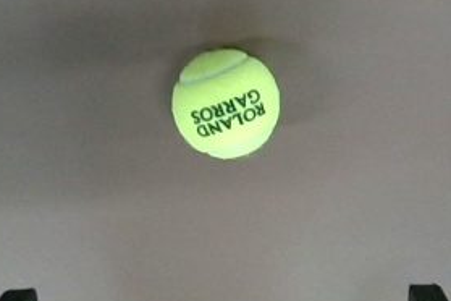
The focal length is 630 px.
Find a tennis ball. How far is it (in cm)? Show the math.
Pixel: (223, 94)
Endpoints: (177, 80), (274, 128)
Size in the image = √((274 - 177)² + (128 - 80)²) = 108 px
Physical size ≈ 6.5 cm
Distance = focal length · physical size / size in the image = 630 · 6.5 / 108 = 37.9 cm
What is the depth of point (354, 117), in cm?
43.3
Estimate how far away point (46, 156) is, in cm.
45.3
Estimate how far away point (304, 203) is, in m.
0.470
